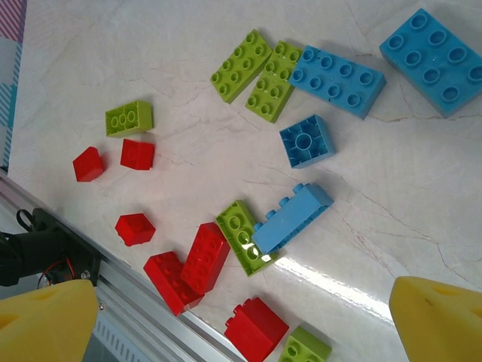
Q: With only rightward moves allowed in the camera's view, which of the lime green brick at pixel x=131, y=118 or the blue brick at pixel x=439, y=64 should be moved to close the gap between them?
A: the lime green brick
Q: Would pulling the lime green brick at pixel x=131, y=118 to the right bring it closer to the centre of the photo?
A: yes
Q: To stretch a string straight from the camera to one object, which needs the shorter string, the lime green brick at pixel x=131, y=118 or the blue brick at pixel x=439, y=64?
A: the blue brick
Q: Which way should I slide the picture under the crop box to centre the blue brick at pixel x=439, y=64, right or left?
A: left
